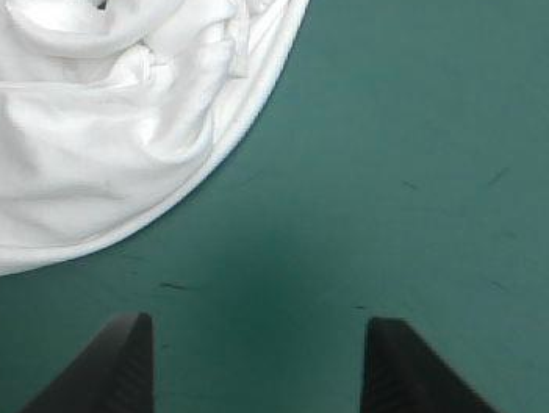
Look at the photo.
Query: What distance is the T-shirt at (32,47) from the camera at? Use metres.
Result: 0.292 m.
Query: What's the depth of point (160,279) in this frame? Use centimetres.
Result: 33.0 cm.
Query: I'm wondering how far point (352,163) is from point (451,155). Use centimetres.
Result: 4.2 cm.
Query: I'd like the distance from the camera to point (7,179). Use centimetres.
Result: 29.8 cm.
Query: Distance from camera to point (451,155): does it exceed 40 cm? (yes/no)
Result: No.
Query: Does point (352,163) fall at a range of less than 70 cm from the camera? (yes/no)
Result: Yes.
